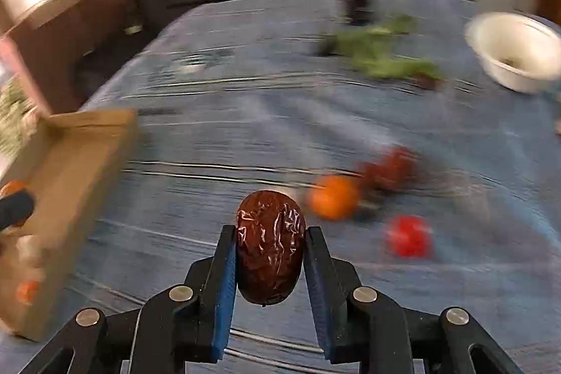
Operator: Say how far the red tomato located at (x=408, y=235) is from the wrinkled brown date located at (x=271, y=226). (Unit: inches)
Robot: roughly 5.6 in
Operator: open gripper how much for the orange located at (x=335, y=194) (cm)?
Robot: roughly 4.1 cm
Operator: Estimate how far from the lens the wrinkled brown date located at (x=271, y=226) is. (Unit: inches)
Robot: roughly 4.4 in
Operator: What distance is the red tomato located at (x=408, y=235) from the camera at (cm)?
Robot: roughly 20.4 cm
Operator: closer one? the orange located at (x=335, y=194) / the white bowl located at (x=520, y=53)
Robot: the orange
